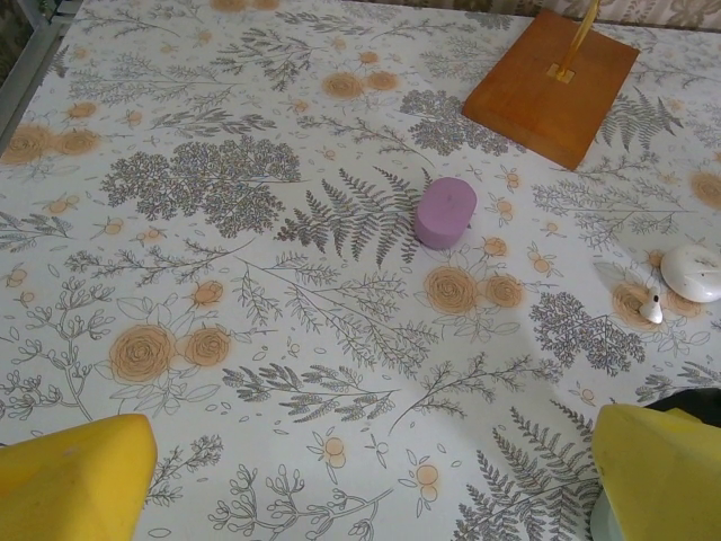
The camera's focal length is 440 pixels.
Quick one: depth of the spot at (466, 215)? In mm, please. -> 334
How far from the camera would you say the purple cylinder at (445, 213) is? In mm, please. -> 331
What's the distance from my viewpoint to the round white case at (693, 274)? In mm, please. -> 333
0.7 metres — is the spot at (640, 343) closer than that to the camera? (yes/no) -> yes
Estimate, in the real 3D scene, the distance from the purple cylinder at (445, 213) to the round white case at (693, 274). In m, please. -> 0.197
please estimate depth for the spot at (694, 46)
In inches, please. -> 21.2
